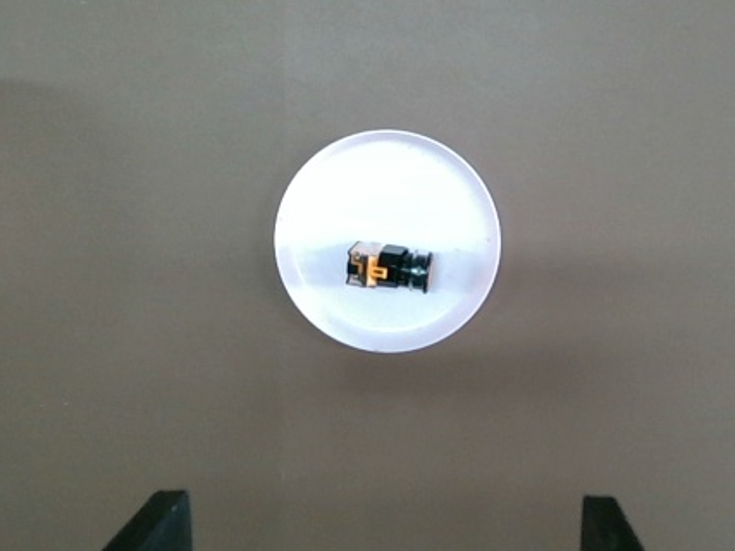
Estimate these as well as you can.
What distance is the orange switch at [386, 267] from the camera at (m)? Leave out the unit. 0.532
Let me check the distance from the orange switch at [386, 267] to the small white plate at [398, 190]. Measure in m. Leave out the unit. 0.070
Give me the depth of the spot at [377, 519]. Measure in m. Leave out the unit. 0.621
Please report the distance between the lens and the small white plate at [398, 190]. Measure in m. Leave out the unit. 0.555
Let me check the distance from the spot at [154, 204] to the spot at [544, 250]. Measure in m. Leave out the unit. 0.332
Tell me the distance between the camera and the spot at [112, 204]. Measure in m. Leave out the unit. 0.583
